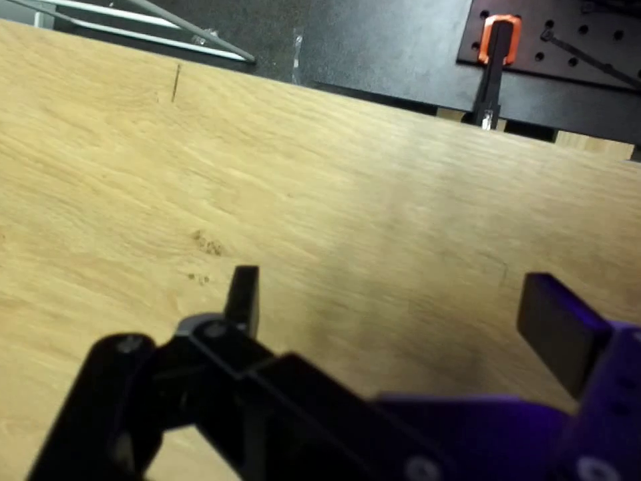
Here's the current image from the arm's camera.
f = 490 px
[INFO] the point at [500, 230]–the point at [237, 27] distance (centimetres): 119.2
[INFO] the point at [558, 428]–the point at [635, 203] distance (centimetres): 23.5
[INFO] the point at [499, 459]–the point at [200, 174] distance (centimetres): 28.3
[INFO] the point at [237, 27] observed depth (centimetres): 129.4
